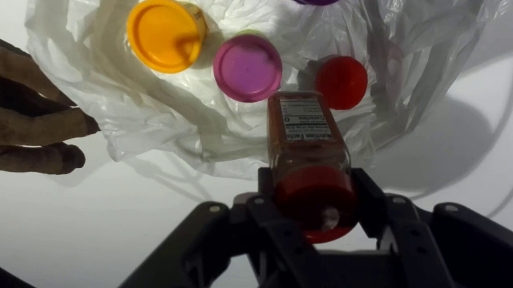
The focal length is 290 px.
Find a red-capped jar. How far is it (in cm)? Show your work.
Position in the image: (309, 153)
Opposite edges: (272, 170), (350, 161)
Size in pixels = √((350 - 272)² + (170 - 161)²) = 79 px
Real size ≈ 4.1 cm
Distance = focal length · real size / size in pixels = 290 · 4.1 / 79 = 15.1 cm
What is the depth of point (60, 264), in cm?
43.1
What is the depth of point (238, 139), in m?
0.283
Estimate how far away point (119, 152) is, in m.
0.239
